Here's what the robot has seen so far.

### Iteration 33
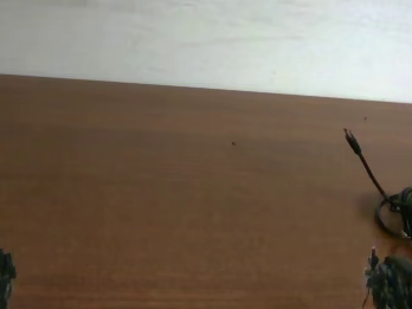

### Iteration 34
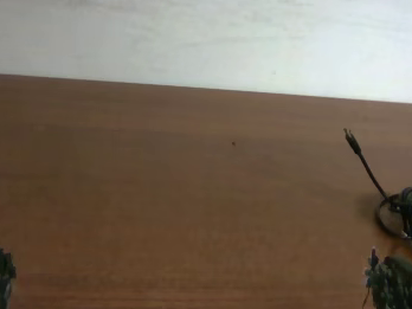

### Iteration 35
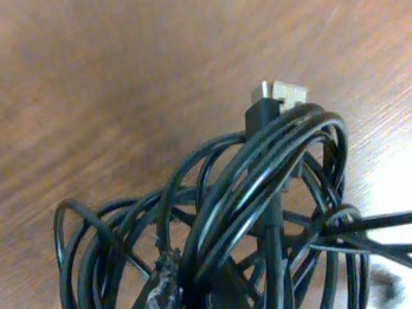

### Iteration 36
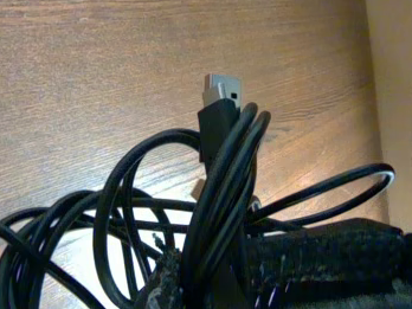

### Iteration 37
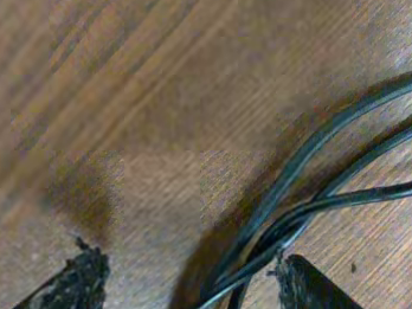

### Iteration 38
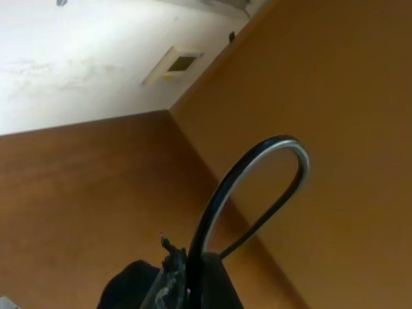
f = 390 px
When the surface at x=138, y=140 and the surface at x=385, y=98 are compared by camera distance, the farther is the surface at x=138, y=140.
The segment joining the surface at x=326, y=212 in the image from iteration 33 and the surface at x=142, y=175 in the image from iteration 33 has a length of eight inches.
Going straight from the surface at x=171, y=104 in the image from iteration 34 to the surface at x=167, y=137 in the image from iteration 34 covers four inches.
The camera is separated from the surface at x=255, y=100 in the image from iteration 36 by nineteen inches.
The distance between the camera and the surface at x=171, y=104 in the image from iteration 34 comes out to twenty-two inches.
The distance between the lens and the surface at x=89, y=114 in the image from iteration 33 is twenty inches.
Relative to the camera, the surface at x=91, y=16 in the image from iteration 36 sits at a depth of thirteen inches.
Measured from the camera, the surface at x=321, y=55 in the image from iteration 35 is eight inches away.
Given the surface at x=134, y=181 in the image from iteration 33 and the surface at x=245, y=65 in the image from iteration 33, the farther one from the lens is the surface at x=245, y=65 in the image from iteration 33.
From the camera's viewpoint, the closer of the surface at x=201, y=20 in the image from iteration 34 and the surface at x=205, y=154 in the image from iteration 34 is the surface at x=205, y=154 in the image from iteration 34.
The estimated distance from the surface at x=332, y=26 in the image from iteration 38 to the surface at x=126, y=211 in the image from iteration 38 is twenty-five inches.
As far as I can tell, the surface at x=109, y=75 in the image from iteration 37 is four inches from the camera.
